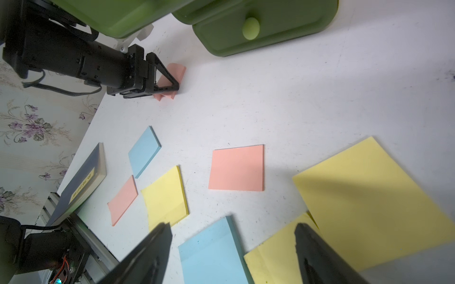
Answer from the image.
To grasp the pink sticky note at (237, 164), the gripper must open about 5cm.
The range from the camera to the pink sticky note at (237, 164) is 21cm.
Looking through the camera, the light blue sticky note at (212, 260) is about 17cm away.
